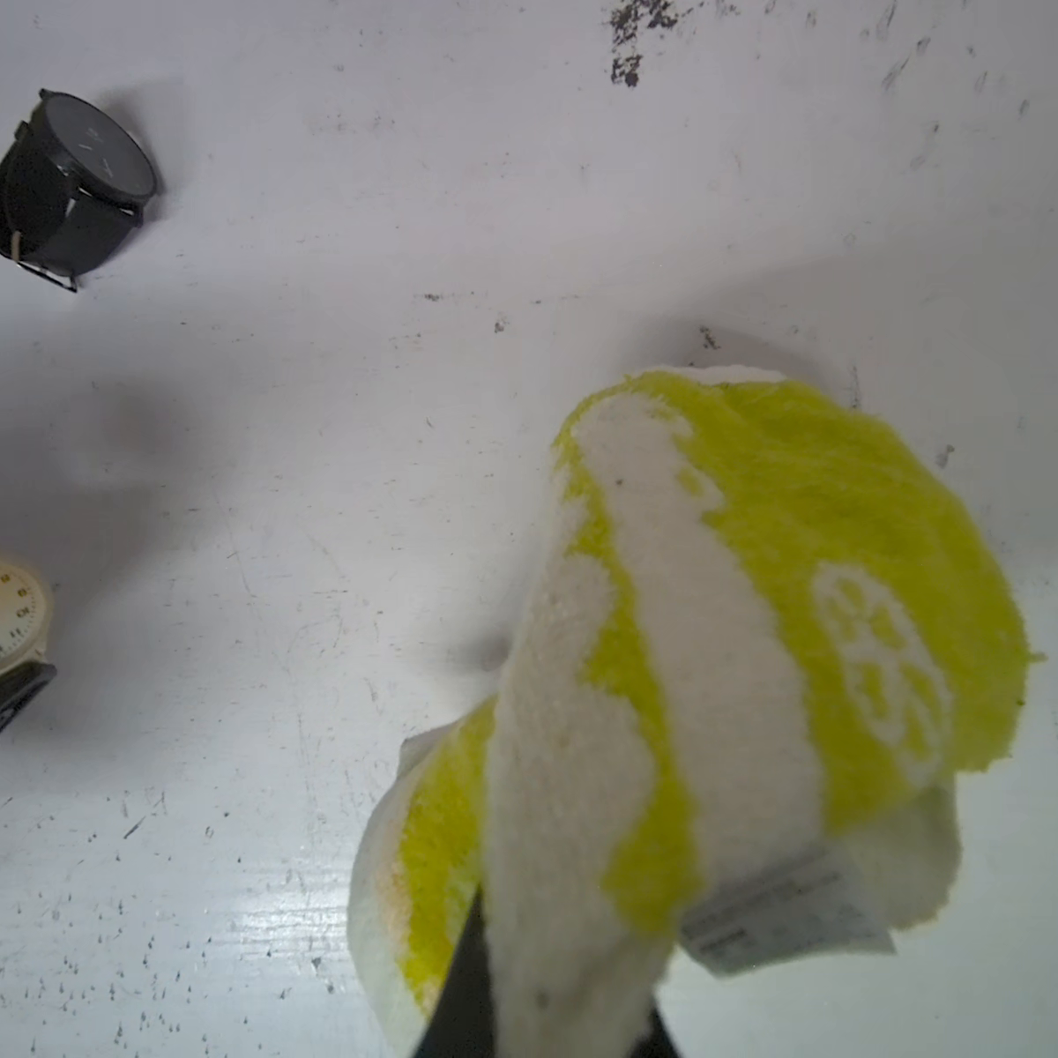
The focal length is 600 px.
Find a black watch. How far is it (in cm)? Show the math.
Pixel: (70, 189)
Opposite edges: (32, 271), (108, 117)
Size in pixels = √((108 − 32)² + (271 − 117)²) = 172 px
Physical size ≈ 6.4 cm
Depth = focal length × physical size ÷ size in pixels = 600 × 6.4 ÷ 172 = 22.3 cm
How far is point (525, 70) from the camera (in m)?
0.23
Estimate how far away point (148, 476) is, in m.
0.24
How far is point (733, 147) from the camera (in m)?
0.22
